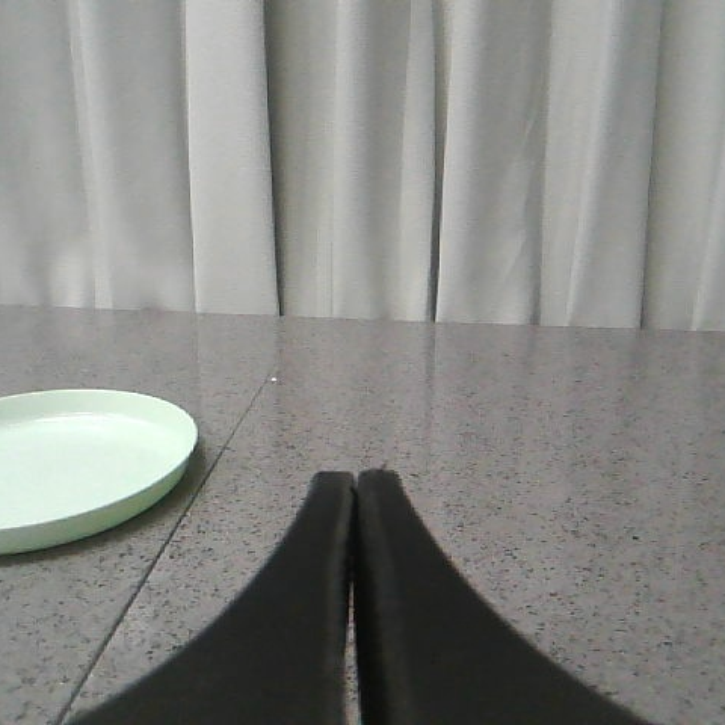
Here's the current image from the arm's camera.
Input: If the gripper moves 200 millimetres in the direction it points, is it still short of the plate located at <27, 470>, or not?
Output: Yep
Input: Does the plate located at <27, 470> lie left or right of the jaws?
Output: Left
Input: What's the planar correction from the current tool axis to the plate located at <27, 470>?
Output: Left: 191 millimetres and down: 162 millimetres
